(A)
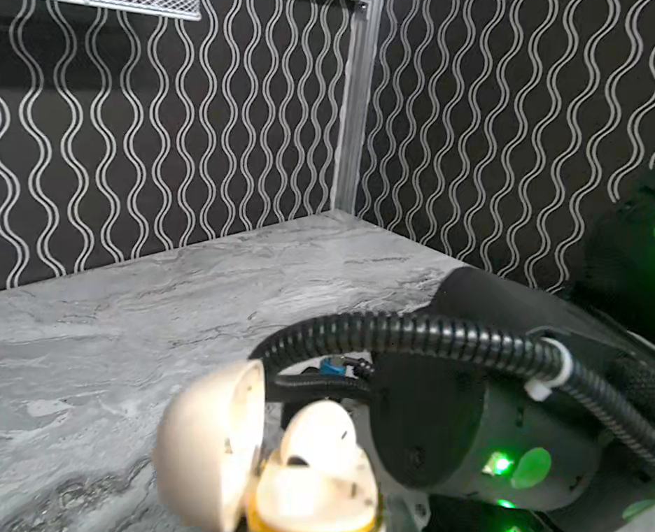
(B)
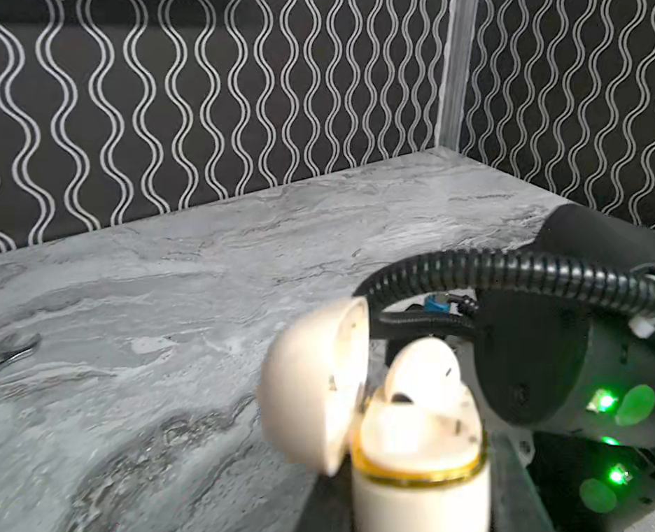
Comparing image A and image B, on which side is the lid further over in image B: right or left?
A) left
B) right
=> B
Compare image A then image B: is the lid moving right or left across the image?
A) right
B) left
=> A
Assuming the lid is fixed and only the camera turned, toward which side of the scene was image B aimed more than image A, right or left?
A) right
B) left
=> B
